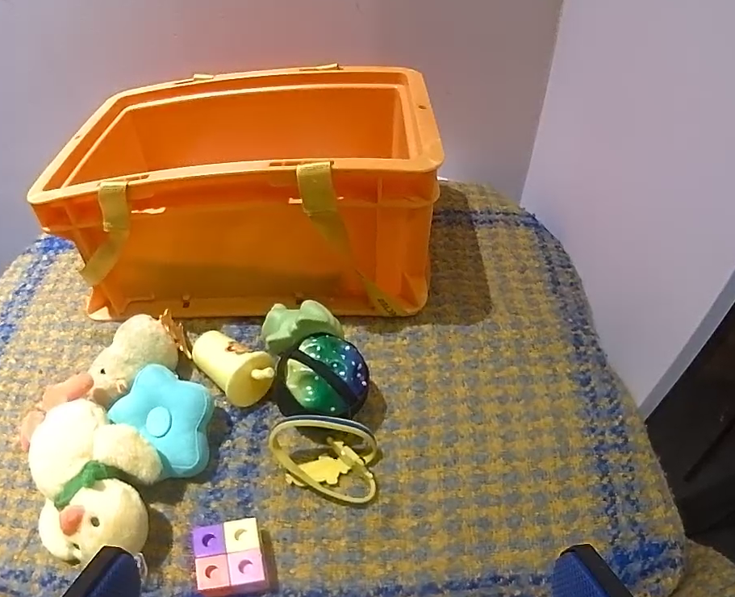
Q: Find the depth of the surface at (39,317). Tell me briefly.
A: Around 0.399 m.
Q: Answer this for the image: the surface at (561,486) closer to the camera than the surface at (386,10)? (Y/N)
A: Y
Q: Compute the depth of the surface at (656,536) in camera coordinates. Tell me briefly.
A: Roughly 0.257 m from the viewpoint.
Q: Compare the depth of the surface at (277,77) and the surface at (149,553); which is closer to the camera? Tell me briefly.
A: That would be the surface at (149,553).
Q: What's the z-distance of the surface at (185,555) from the camera? Tell me briefly.
A: 0.264 m.
Q: Measure the surface at (185,555) to the surface at (149,553), straight line. Tell me briefly.
A: Roughly 0.025 m.
Q: Estimate the real-world distance between the surface at (386,10) and the surface at (561,486). Tell me briefly.
A: roughly 0.449 m
